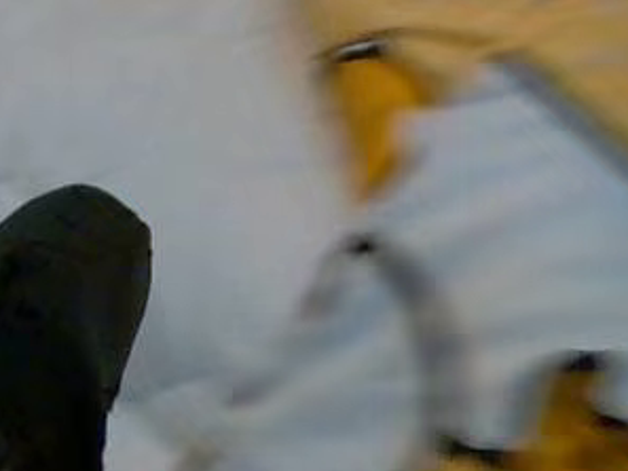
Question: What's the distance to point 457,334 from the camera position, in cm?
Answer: 22.4cm

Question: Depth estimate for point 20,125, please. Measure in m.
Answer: 0.481m

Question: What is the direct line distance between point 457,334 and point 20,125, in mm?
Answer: 338mm

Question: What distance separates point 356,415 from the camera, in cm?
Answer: 23.3cm

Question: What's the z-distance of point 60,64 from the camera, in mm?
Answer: 507mm

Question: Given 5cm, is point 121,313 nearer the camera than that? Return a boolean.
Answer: False

